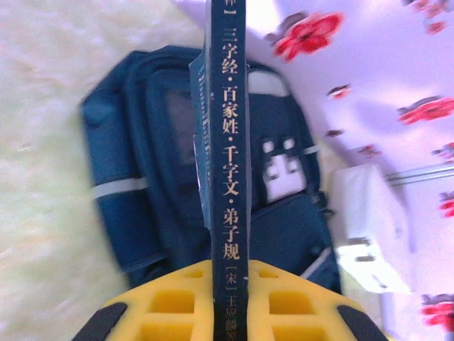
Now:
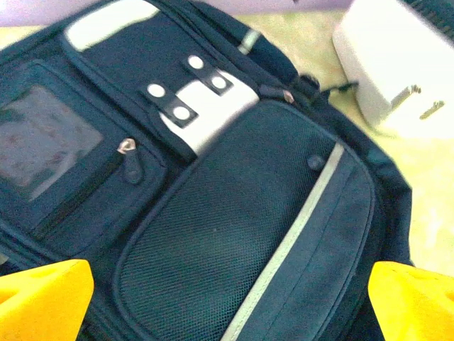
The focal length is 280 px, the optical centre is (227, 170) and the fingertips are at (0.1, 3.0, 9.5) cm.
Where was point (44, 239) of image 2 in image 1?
[181, 195]
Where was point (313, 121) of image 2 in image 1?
[321, 225]
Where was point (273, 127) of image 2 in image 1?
[305, 214]
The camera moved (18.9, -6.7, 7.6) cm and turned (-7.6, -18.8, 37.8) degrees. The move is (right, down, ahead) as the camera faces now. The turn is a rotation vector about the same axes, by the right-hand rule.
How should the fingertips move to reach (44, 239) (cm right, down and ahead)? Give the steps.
In image 1: (181, 195)
Lens distortion: small
With the camera's turn undone = (181, 195) rotated by (7.6, 18.8, -37.8) degrees = (280, 154)
Shift in x = 280 - 44 = 236 px
Pixels from centre = 280 - 227 = 53 px
Depth = (focal length * move right - pixels from centre * move ahead) / shift = (280 * 18.9 - 53 * 7.6) / 236 = (5292 - 402.8) / 236 = 4889.2 / 236 = 20.7 cm
Right of the camera ~ -13.7 cm
Down from the camera ~ 5.1 cm
Offset = (right, down, depth) - fingertips = (-13.7, 5.1, 20.7) - (0.1, 3.0, 9.5) = (-13.8, 2.1, 11.2) cm
If I closed now, would that point be between the fingertips? no
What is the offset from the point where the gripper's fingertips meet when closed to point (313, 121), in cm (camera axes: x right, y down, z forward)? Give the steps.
In image 1: (321, 225)
Lens distortion: small
With the camera's turn undone = (321, 225) rotated by (7.6, 18.8, -37.8) degrees = (439, 81)
Shift in x = 439 - 313 = 126 px
Pixels from centre = 439 - 227 = 212 px
Depth = (focal length * move right - pixels from centre * move ahead) / shift = (280 * 18.9 - 212 * 7.6) / 126 = (5292 - 1611.2) / 126 = 3680.8 / 126 = 29.2 cm
Right of the camera ~ 9.1 cm
Down from the camera ~ -5.2 cm
Offset = (right, down, depth) - fingertips = (9.1, -5.2, 29.2) - (0.1, 3.0, 9.5) = (9.0, -8.2, 19.7) cm
If I closed now, would that point be between the fingertips? no
